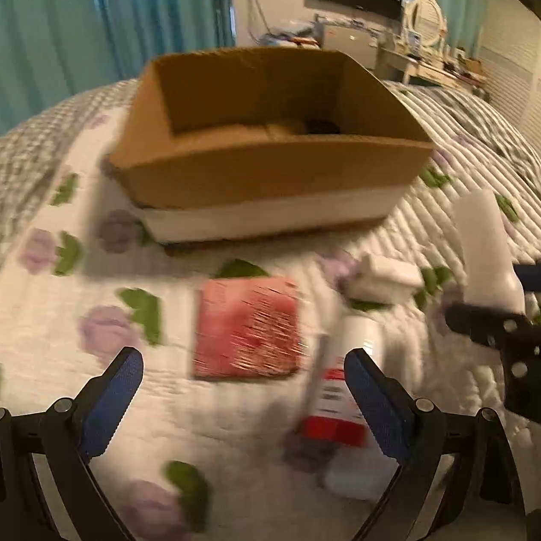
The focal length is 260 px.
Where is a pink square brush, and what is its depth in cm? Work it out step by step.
Location: (248, 327)
Edges: (195, 328), (299, 327)
Apparent span = √((299 - 195)² + (328 - 327)²) = 104 px
Actual span ≈ 6.7 cm
Distance from the camera = focal length · actual span / apparent span = 260 · 6.7 / 104 = 16.8 cm
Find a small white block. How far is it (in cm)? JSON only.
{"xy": [386, 278], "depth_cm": 16.7}
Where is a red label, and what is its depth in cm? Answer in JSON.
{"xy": [343, 404], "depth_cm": 12.5}
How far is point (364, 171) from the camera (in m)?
0.154
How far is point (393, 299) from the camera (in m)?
0.188
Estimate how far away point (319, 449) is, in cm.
13.4
